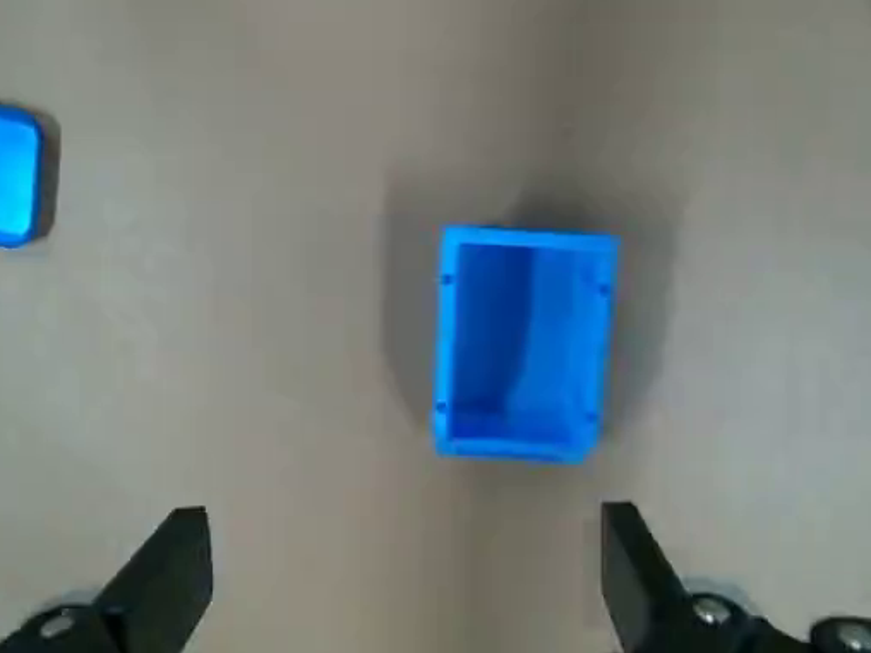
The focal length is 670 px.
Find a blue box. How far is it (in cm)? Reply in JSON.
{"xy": [523, 297], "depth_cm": 51.4}
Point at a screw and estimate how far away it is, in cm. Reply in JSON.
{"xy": [859, 640], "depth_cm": 8.8}
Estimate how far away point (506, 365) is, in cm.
52.3
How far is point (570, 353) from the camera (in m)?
0.518
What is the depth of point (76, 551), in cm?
58.0
